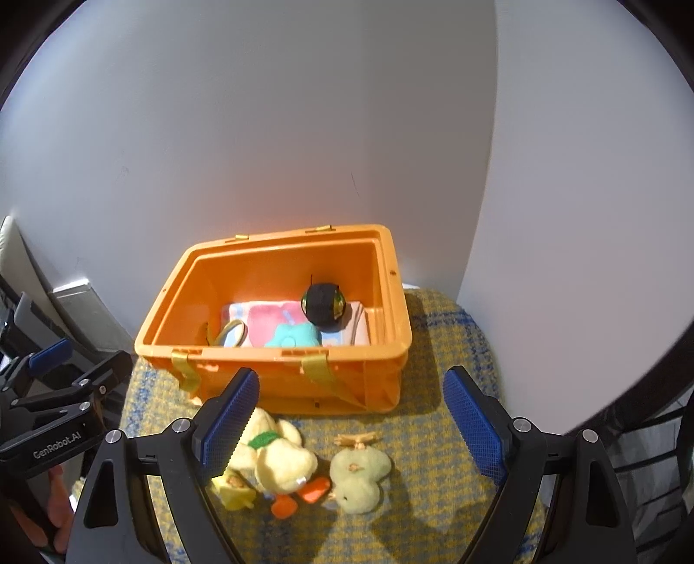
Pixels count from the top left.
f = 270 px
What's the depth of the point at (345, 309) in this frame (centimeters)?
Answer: 39 cm.
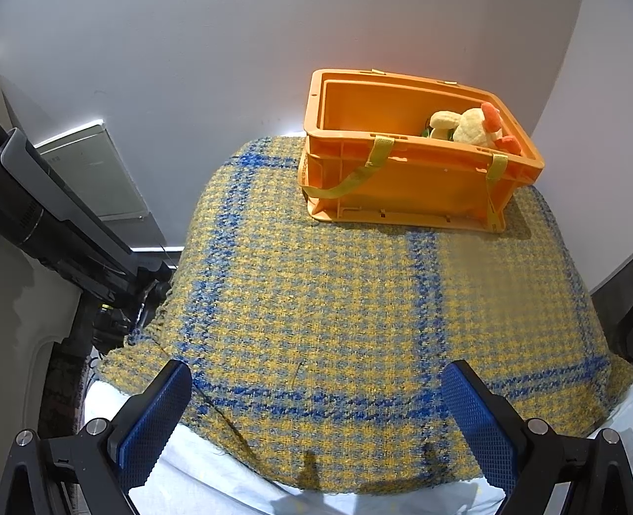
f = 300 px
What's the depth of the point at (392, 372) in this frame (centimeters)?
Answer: 26 cm.
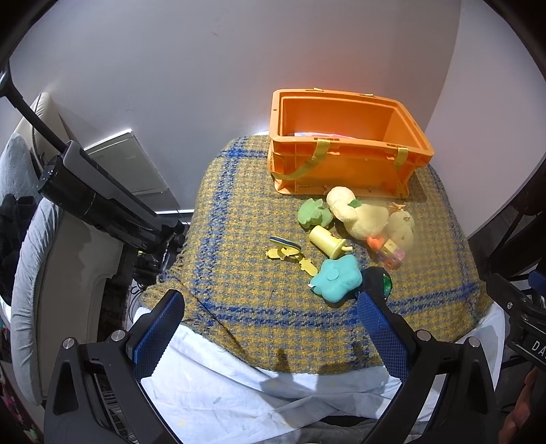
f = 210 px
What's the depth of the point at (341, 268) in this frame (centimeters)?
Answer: 29 cm.
